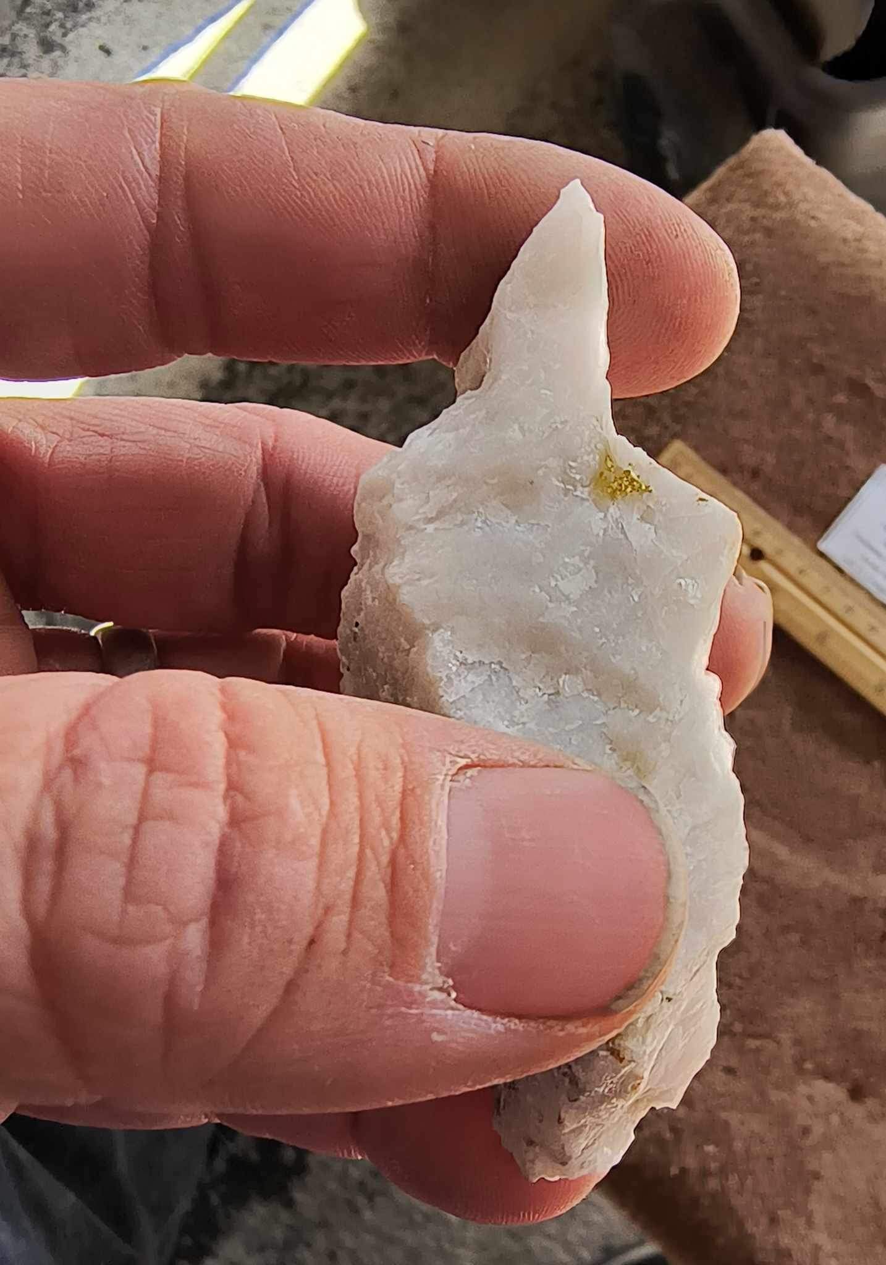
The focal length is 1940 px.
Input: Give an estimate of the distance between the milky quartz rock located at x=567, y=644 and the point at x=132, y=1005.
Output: 1.5 inches.
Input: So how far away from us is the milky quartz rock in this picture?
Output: 5.1 inches.
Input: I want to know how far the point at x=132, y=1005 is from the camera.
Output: 4.5 inches.
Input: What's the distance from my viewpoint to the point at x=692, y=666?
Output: 5.1 inches.
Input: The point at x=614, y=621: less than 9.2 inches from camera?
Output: Yes.
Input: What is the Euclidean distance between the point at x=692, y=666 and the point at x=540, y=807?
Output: 0.7 inches.
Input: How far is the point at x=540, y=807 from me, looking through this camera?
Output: 4.6 inches.
